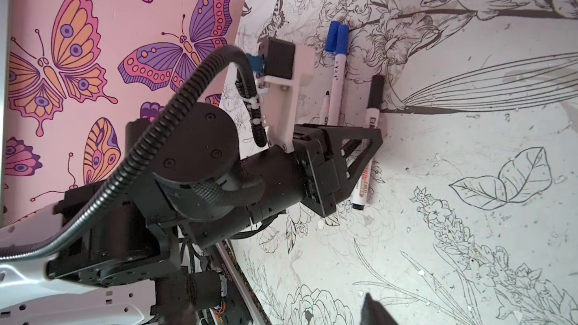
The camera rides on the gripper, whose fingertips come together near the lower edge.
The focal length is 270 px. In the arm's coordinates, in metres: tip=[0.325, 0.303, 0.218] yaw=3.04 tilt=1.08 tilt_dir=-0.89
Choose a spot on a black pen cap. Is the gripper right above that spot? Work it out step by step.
Black pen cap: at (378, 81)
Going straight down, the gripper lands at: (481, 264)
Offset right in the image ≈ -0.066 m
Offset up in the image ≈ 0.170 m
Image right, in the arm's axes = (cos(yaw), sin(yaw)) = (cos(3.04), sin(3.04)) = (-0.995, 0.101)
Image up, in the arm's axes = (-sin(yaw), cos(yaw)) = (-0.101, -0.995)
Move = offset right · image right + offset up · image up = -0.066 · (-0.995, 0.101) + 0.170 · (-0.101, -0.995) = (0.049, -0.176) m
Goal = tip + move = (0.325, 0.303) + (0.049, -0.176) = (0.374, 0.127) m
Distance to move = √(0.049² + (-0.176)²) = 0.183 m
Lined up (within 0.02 m)? 0.183 ≥ 0.02, so no
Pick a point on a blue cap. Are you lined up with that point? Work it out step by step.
Blue cap: at (343, 35)
Going straight down, the gripper lands at: (481, 264)
Offset right in the image ≈ -0.106 m
Offset up in the image ≈ 0.243 m
Image right, in the arm's axes = (cos(yaw), sin(yaw)) = (cos(3.04), sin(3.04)) = (-0.995, 0.101)
Image up, in the arm's axes = (-sin(yaw), cos(yaw)) = (-0.101, -0.995)
Move = offset right · image right + offset up · image up = -0.106 · (-0.995, 0.101) + 0.243 · (-0.101, -0.995) = (0.081, -0.252) m
Goal = tip + move = (0.325, 0.303) + (0.081, -0.252) = (0.406, 0.051) m
Distance to move = √(0.081² + (-0.252)²) = 0.265 m
Lined up (within 0.02 m)? 0.265 ≥ 0.02, so no
